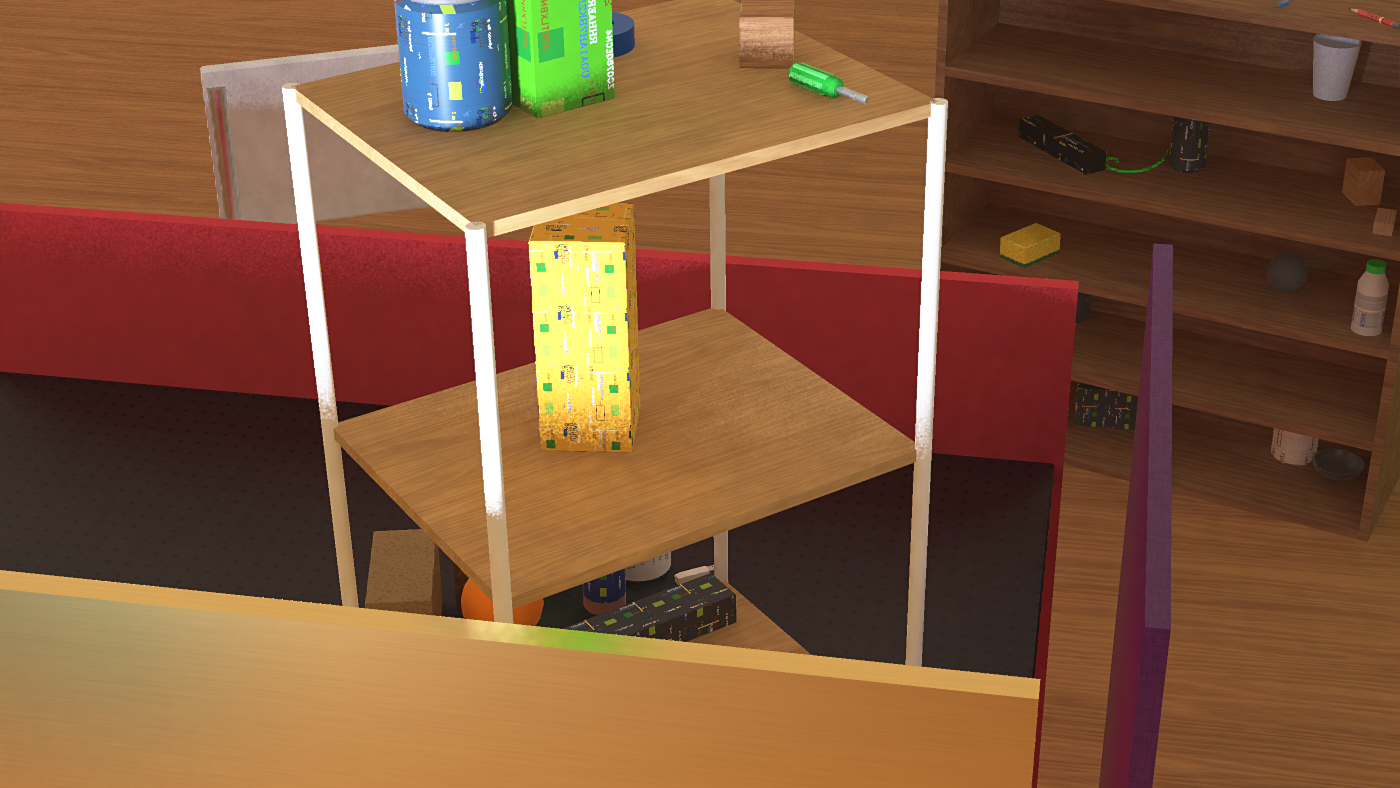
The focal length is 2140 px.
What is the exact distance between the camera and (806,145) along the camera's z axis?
160.0cm

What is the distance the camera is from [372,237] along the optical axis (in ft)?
7.975

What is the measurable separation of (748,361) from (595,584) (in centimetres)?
33.1

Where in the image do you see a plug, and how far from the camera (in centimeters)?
[693, 574], 220.5 centimeters

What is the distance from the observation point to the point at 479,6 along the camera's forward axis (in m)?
1.571

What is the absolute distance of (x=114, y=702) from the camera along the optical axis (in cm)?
142.3

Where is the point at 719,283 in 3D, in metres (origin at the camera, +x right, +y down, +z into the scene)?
(0.018, -0.105, 2.023)

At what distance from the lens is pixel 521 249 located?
7.878ft

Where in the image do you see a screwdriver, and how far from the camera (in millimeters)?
[822,82], 1658 millimeters

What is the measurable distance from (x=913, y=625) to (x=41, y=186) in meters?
3.615

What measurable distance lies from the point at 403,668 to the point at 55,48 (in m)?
4.831

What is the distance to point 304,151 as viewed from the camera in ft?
5.659

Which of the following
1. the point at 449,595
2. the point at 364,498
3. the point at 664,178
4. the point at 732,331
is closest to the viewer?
the point at 664,178

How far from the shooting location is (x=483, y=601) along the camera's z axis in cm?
208.1

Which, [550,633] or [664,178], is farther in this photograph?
[664,178]

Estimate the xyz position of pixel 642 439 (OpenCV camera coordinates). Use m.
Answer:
(-0.049, 0.039, 1.828)

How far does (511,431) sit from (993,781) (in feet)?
2.174

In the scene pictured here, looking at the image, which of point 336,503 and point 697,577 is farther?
point 697,577

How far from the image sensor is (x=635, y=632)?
80.95 inches
